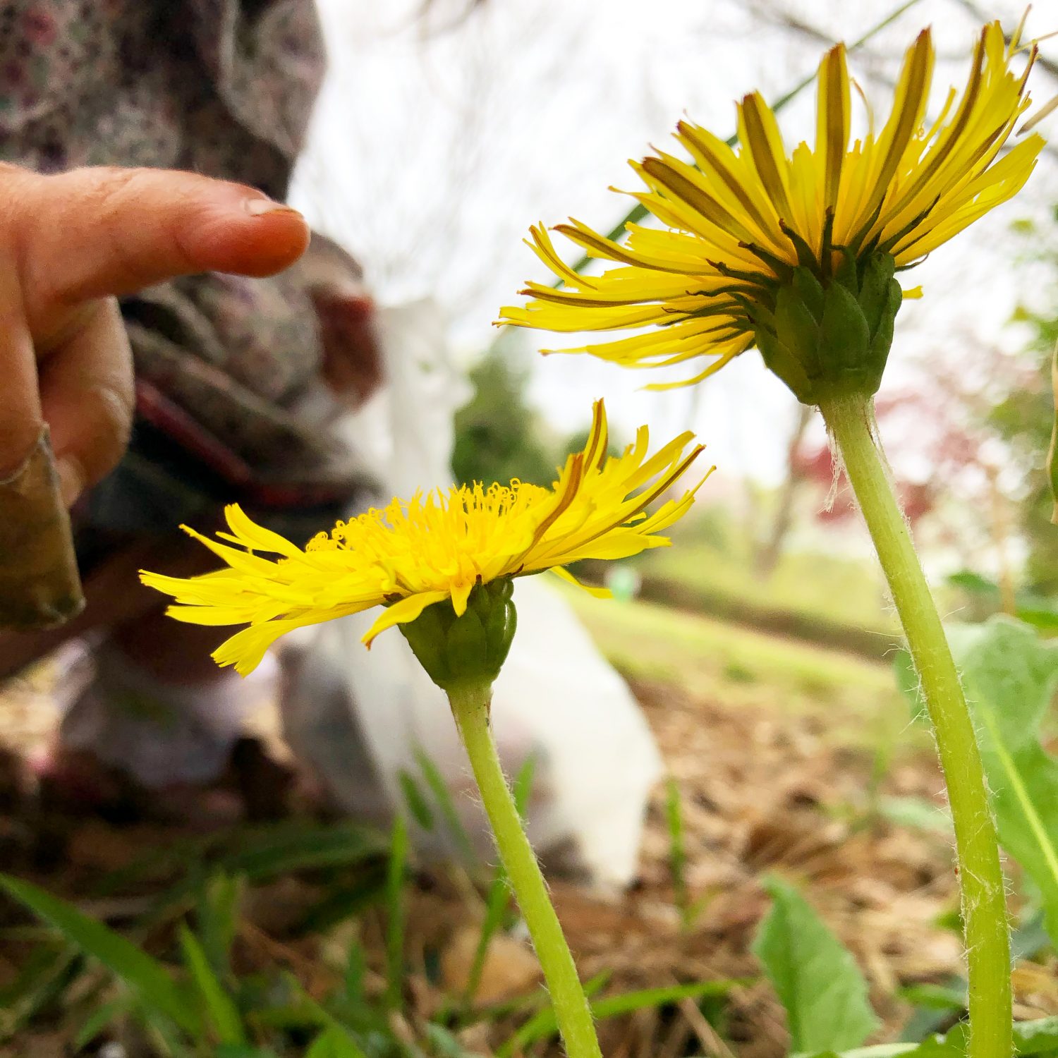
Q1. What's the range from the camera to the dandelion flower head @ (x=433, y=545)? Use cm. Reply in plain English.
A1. Measured from the camera, the dandelion flower head @ (x=433, y=545) is 9.7 cm away.

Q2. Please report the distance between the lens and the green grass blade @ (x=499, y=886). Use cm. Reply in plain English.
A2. The green grass blade @ (x=499, y=886) appears at a camera distance of 14.3 cm.

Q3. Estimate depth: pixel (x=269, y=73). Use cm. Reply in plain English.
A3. Pixel (x=269, y=73) sits 19.3 cm from the camera.

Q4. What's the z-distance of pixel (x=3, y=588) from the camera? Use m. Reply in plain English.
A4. Looking through the camera, pixel (x=3, y=588) is about 0.119 m away.

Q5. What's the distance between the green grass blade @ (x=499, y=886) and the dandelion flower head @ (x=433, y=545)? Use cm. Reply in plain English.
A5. Measured in 3D, the distance from the green grass blade @ (x=499, y=886) to the dandelion flower head @ (x=433, y=545) is 6.3 cm.

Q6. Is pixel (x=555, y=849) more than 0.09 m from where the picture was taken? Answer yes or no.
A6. yes

